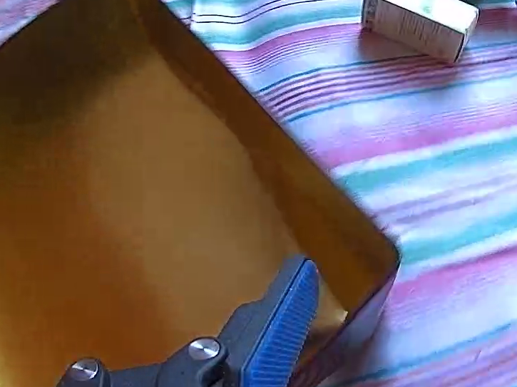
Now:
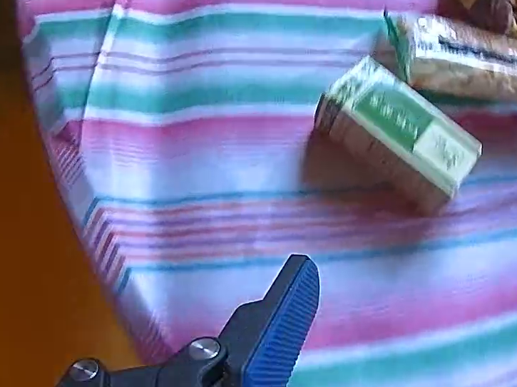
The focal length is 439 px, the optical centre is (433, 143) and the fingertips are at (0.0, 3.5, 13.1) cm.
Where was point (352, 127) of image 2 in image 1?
[388, 10]
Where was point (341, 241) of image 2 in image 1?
[397, 85]
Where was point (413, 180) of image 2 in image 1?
[437, 36]
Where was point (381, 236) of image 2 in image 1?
[424, 80]
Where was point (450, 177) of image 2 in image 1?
[460, 26]
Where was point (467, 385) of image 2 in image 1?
[516, 171]
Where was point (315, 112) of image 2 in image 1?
[361, 12]
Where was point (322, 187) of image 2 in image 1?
[375, 59]
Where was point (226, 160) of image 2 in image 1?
[303, 53]
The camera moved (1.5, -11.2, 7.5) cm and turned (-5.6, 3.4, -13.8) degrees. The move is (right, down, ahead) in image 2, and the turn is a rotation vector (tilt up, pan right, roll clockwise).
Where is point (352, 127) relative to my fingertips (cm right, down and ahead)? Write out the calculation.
Match in image 1: (388, 10)
Lens distortion: small
With the camera's turn undone = (388, 10) rotated by (5.6, -3.4, 13.8) degrees = (399, -49)
Shift in y = -49 - 127 = -176 px
Pixels from centre = -49 - 143 = -192 px
Depth = (focal length · move down - pixels from centre · move ahead) / shift = (439 · (-11.2) - (-192) · 7.5) / (-176) = (-4916.8 - (-1440)) / (-176) = -3476.8 / (-176) = 19.8 cm
Right of the camera = (x - centre x) · depth / focal length = (352 - 433) · 19.8 / 439 = -3.7 cm
Down from the camera = (y - centre y) · depth / focal length = (127 - 143) · 19.8 / 439 = -0.7 cm
Offset = (right, down, depth) - fingertips = (-3.7, -0.7, 19.8) - (0.0, 3.5, 13.1) = (-3.7, -4.2, 6.7) cm
Would the fingertips close on that exact spot? no
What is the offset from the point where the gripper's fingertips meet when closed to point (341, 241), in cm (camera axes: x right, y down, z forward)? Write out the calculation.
Match in image 1: (397, 85)
Lens distortion: small
With the camera's turn undone = (397, 85) rotated by (5.6, -3.4, 13.8) degrees = (390, 30)
Shift in y = 30 - 241 = -211 px
Pixels from centre = 30 - 143 = -113 px
Depth = (focal length · move down - pixels from centre · move ahead) / shift = (439 · (-11.2) - (-113) · 7.5) / (-211) = (-4916.8 - (-847.5)) / (-211) = -4069.3 / (-211) = 19.3 cm
Right of the camera ≈ -4.2 cm
Down from the camera ≈ 4.5 cm
Offset = (right, down, depth) - fingertips = (-4.2, 4.5, 19.3) - (0.0, 3.5, 13.1) = (-4.2, 1.0, 6.2) cm
Would the fingertips close on that exact spot? no
